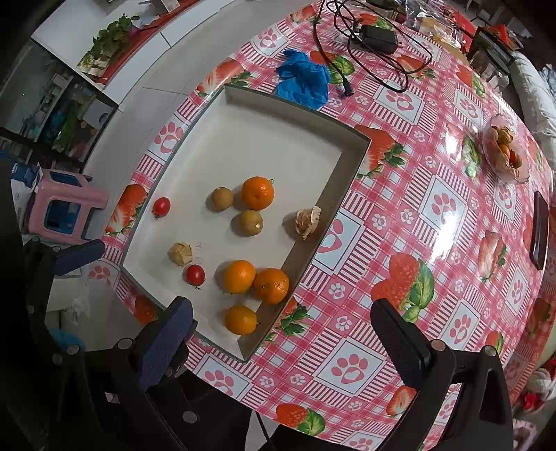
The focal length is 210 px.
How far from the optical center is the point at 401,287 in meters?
0.222

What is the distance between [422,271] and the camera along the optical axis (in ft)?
0.723

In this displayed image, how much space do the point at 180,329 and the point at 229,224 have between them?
0.167 metres

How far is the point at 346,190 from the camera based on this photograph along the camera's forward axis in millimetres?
207

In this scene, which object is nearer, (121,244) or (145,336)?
(145,336)

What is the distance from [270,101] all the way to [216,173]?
0.378 ft

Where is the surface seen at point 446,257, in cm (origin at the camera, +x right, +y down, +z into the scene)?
(21.6, 2.6, 21.7)

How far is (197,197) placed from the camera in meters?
0.253

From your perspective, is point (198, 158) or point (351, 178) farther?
point (198, 158)

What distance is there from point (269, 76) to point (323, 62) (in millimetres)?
91

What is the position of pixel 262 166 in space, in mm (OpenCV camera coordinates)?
(-21, -85, 248)

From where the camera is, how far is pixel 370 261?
0.750ft

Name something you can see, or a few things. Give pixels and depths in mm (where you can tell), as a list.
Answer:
- small fruit bowl (506,153)
- phone (540,231)
- blue glove (304,82): 244 mm

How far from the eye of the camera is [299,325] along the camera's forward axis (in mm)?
231

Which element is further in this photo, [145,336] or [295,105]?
[295,105]

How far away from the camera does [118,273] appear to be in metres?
0.260

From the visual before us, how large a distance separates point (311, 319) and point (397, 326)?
0.529 feet

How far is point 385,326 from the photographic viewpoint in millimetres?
89
